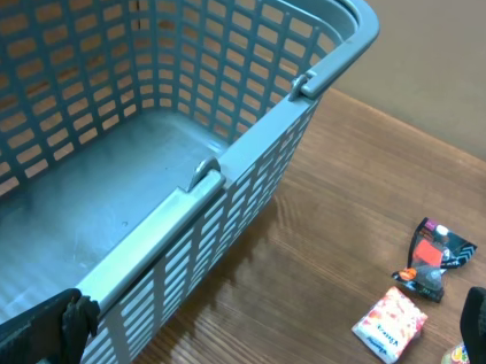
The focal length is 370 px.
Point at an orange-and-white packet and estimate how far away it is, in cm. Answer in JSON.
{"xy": [392, 324], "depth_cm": 41.0}
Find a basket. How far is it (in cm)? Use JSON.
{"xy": [118, 87], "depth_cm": 48.7}
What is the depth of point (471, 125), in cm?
67.0
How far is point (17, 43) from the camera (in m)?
0.35
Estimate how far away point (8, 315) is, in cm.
35.5
